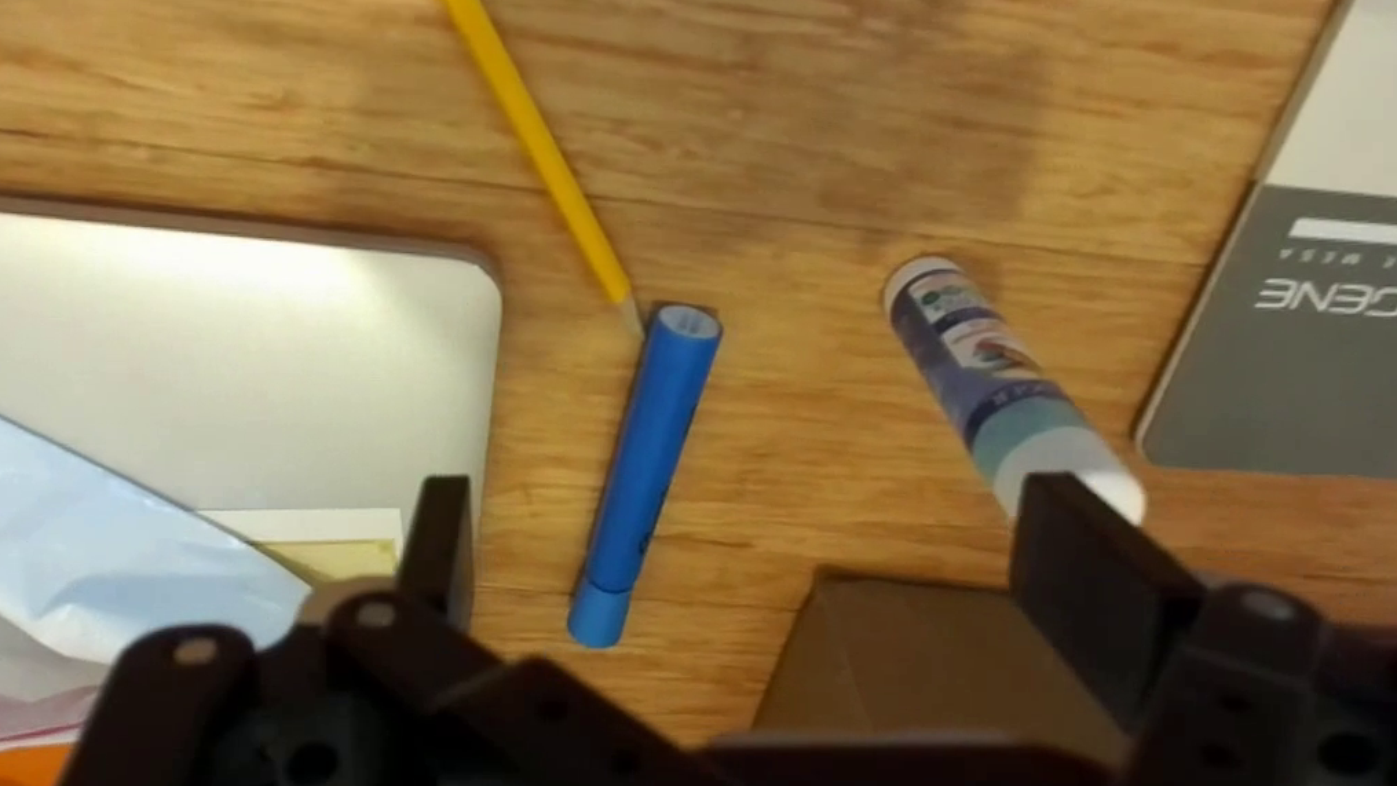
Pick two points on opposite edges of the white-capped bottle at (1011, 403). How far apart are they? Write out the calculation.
Actual span ~ 2.1 cm
Endpoints: (964, 442), (1044, 376)
Apparent span = sqrt((1044 - 964)**2 + (442 - 376)**2) = 104 px
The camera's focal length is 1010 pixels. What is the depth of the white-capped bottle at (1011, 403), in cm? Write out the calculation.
Depth = focal length * actual span / apparent span = 1010 * 2.1 / 104 = 20.4 cm
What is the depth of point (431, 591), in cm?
12.5
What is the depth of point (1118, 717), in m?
0.133
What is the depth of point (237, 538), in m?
0.281
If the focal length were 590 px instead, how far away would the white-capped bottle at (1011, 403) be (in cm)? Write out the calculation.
Depth = focal length * actual span / apparent span = 590 * 2.1 / 104 = 11.9 cm
